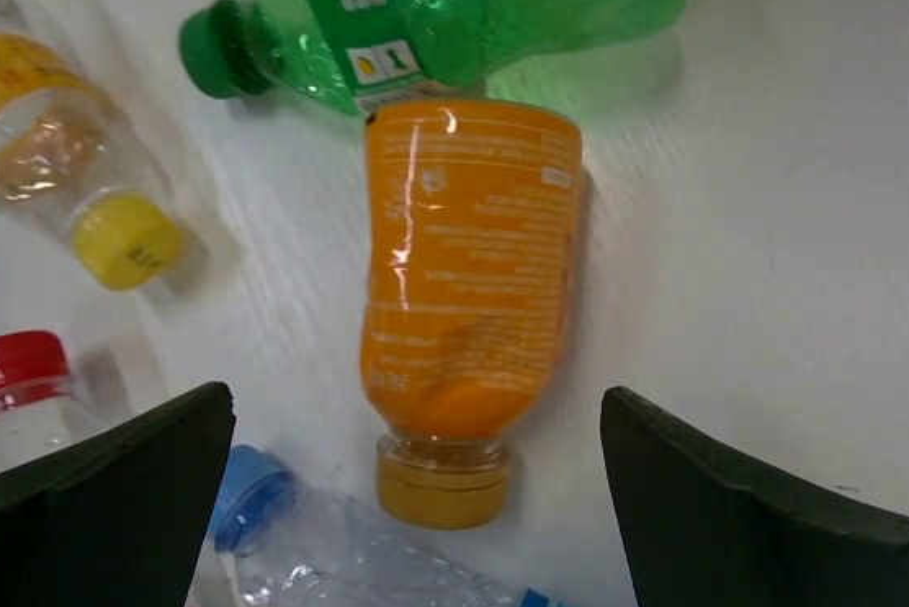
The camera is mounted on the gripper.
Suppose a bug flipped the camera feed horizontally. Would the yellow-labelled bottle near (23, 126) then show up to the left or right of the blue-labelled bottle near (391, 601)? Right.
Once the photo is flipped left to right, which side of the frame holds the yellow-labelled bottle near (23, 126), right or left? Right.
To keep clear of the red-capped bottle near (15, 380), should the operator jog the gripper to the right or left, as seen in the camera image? Right.
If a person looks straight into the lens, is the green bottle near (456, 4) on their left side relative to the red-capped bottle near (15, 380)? Yes.
